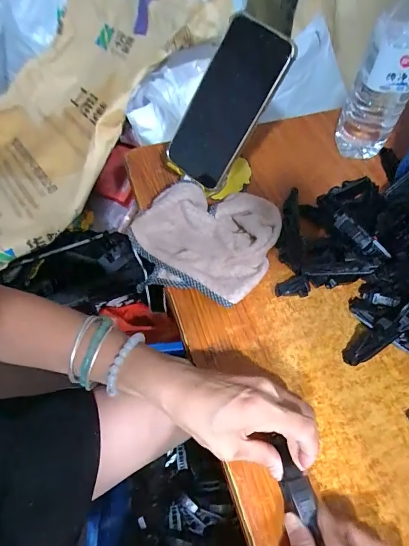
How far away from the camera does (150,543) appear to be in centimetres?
68.0

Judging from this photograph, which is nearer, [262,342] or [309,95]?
[262,342]

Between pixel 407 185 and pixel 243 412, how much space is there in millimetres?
319

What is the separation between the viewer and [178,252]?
1.322 ft

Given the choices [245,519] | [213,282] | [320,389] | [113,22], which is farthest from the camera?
[113,22]

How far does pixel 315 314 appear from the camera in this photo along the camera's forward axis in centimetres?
38.2

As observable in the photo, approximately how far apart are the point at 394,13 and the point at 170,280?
1.233 feet

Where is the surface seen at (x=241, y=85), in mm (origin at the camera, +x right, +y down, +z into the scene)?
(43, -218, 426)

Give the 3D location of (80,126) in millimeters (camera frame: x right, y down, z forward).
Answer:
(-279, -332, 840)

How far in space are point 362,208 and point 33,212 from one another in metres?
0.600

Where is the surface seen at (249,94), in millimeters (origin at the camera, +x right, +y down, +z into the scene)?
(55, -216, 443)

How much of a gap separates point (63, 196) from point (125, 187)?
0.125 metres

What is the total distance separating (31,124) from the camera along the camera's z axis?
0.875 metres

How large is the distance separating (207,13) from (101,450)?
2.315 ft

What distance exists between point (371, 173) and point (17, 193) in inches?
26.17

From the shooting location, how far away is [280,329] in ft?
1.226

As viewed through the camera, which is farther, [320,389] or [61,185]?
[61,185]

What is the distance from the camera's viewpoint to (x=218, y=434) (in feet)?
0.898

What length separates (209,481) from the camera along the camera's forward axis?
73.0 centimetres

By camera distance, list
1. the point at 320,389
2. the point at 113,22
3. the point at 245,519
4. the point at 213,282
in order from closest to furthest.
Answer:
1. the point at 245,519
2. the point at 320,389
3. the point at 213,282
4. the point at 113,22

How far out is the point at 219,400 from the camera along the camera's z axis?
274 mm

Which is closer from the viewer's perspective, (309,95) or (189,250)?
(189,250)

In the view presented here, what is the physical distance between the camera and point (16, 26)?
94.0cm
